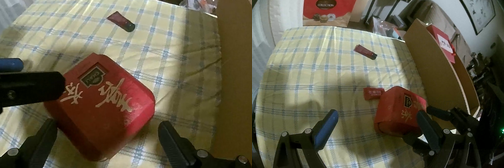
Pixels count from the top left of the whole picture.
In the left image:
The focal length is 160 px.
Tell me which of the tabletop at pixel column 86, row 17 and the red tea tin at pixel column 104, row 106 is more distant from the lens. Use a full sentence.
Of the tabletop at pixel column 86, row 17 and the red tea tin at pixel column 104, row 106, the more remote from the camera is the tabletop.

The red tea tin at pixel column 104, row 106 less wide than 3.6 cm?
no

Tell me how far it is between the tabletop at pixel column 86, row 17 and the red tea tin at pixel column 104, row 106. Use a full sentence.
Between the tabletop at pixel column 86, row 17 and the red tea tin at pixel column 104, row 106, the distance is 0.208 m.

